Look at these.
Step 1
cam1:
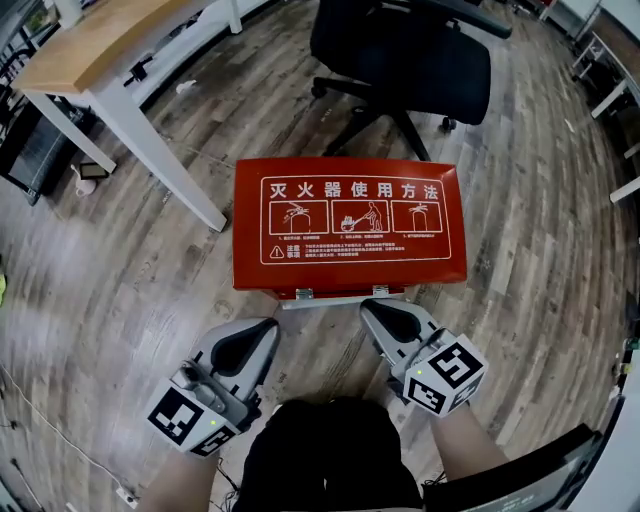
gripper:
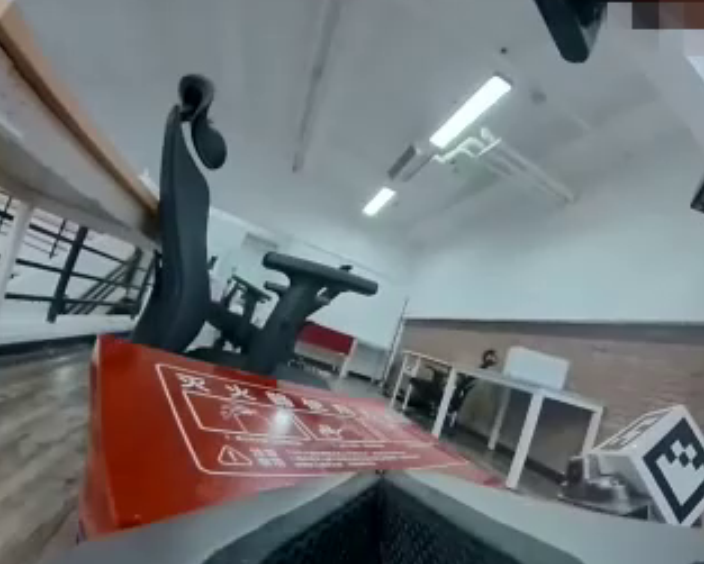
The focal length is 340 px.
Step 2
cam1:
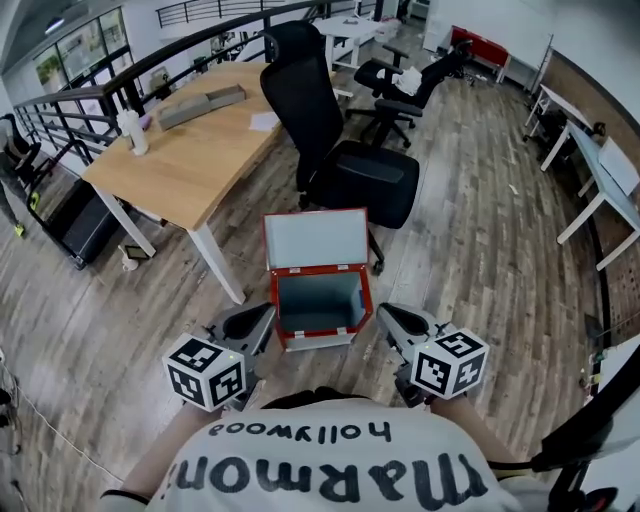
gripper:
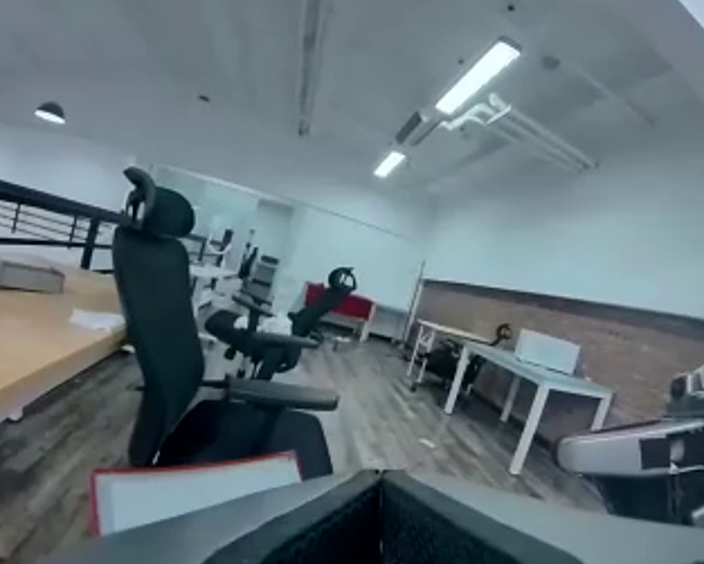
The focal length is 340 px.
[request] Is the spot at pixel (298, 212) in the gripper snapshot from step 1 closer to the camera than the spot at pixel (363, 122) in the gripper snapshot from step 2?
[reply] Nope
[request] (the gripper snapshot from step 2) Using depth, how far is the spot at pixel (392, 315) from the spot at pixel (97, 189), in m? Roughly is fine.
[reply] Around 5.7 m
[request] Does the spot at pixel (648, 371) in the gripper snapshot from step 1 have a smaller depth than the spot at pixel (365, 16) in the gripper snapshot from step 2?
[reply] Yep
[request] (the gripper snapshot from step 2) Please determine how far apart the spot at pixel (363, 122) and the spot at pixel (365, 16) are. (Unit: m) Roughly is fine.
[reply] Around 2.2 m
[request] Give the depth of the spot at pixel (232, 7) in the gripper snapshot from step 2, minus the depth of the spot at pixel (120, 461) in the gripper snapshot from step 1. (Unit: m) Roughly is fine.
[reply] 3.0 m
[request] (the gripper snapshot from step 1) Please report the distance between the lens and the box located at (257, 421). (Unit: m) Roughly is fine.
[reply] Around 0.2 m
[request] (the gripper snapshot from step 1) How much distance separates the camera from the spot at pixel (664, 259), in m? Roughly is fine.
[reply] Around 2.0 m
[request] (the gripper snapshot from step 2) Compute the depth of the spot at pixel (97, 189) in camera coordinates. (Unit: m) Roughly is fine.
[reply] Around 5.2 m
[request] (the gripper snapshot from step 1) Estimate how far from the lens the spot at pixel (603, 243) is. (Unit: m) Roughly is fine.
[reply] Around 2.7 m
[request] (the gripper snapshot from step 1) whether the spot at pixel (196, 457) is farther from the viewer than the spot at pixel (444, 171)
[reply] Nope
